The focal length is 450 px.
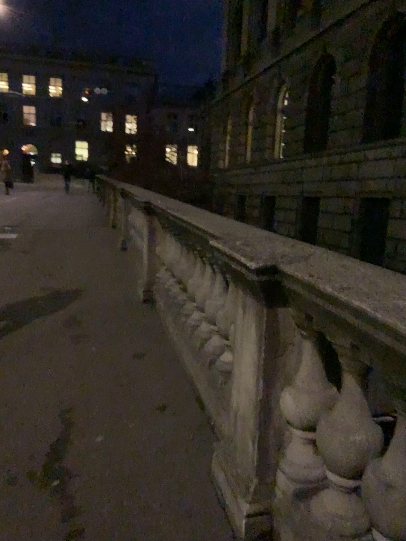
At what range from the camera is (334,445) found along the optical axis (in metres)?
1.37

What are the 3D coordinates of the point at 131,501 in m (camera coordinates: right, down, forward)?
(-0.29, 0.97, 1.86)

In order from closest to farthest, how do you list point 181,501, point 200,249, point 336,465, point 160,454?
point 336,465 → point 181,501 → point 160,454 → point 200,249

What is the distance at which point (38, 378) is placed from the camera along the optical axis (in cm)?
293

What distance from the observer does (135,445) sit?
7.33ft

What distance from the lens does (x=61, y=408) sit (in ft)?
8.43

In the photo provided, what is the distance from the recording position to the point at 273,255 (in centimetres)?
158

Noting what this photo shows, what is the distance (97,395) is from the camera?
2.73 m

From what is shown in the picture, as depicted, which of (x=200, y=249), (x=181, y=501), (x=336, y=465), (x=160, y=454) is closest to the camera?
(x=336, y=465)

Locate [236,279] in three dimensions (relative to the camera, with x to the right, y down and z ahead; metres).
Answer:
(0.14, 0.06, 1.81)

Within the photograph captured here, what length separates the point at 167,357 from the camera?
11.0ft

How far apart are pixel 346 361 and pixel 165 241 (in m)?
2.98

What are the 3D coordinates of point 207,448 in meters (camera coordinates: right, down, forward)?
(0.03, 0.91, 2.24)

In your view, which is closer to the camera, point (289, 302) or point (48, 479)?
point (289, 302)

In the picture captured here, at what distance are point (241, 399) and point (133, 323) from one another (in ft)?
7.64

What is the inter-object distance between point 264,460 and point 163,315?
234 cm

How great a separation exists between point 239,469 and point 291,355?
55 centimetres

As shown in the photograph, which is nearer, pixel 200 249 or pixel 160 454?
pixel 160 454

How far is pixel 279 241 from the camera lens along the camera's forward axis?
178 cm

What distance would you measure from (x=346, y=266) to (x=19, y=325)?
3290 millimetres

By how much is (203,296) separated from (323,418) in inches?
59.9

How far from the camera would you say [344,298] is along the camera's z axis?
1091 millimetres

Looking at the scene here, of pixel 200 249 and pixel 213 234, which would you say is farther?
pixel 200 249
